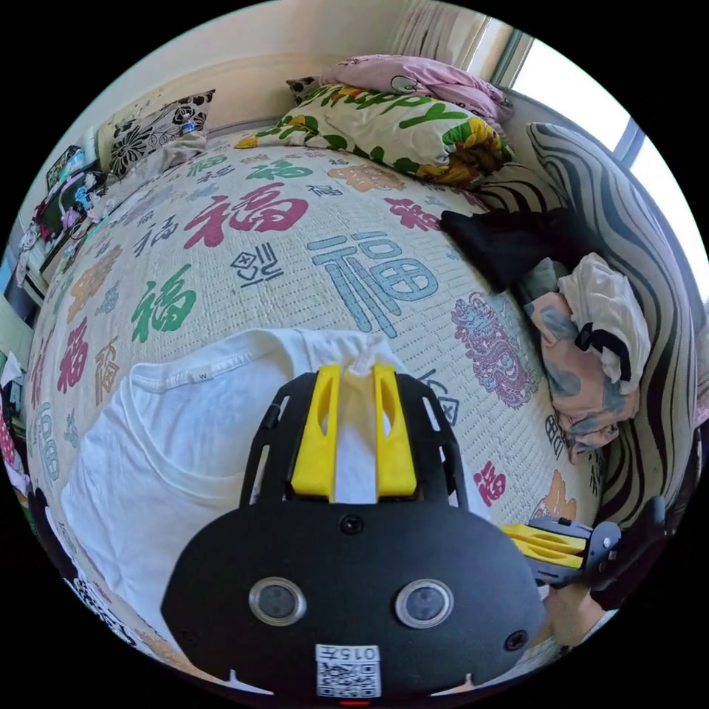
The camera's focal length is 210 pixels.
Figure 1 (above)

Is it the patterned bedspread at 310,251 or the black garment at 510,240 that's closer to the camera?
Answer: the patterned bedspread
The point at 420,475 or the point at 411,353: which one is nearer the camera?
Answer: the point at 420,475
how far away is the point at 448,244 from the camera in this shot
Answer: 12.1 inches
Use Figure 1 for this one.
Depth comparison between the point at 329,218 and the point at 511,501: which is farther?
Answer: the point at 329,218
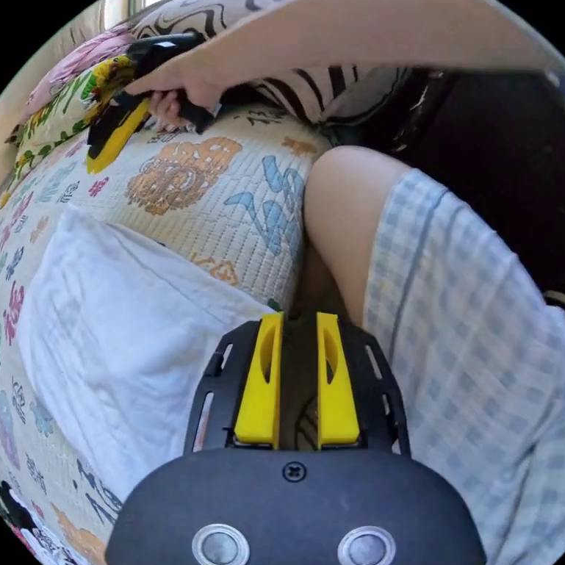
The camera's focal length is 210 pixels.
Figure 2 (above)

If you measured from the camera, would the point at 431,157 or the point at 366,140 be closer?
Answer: the point at 431,157
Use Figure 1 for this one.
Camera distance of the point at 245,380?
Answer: 6.6 inches
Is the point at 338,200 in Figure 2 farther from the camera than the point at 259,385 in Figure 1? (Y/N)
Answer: Y
